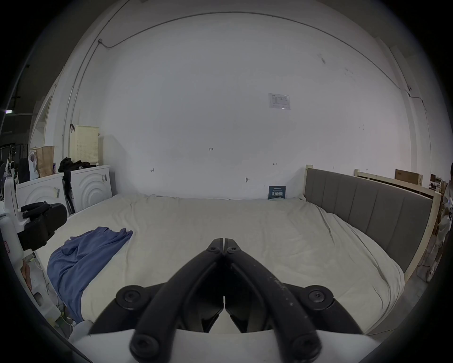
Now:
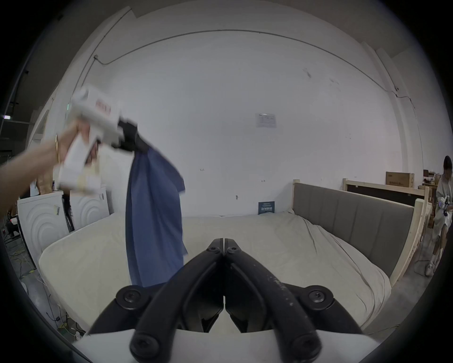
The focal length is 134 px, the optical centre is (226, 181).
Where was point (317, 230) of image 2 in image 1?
[333, 219]
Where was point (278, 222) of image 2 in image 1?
[290, 208]
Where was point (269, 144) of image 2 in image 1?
[282, 126]
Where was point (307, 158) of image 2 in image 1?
[321, 145]
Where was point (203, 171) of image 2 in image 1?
[211, 151]
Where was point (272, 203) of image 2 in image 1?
[283, 188]
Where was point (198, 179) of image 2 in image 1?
[206, 159]
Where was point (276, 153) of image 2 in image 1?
[290, 136]
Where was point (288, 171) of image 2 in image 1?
[301, 156]
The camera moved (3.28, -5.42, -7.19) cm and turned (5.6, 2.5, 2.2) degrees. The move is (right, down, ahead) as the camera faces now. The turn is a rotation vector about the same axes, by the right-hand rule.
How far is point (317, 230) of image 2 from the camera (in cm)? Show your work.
Same point in image 1: (333, 219)
Lens distortion: too large to triangulate
Depth by eye ≈ 69.5 cm
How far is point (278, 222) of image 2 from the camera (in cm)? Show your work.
Same point in image 1: (290, 208)
Lens distortion: too large to triangulate
Depth by eye ≈ 101.2 cm
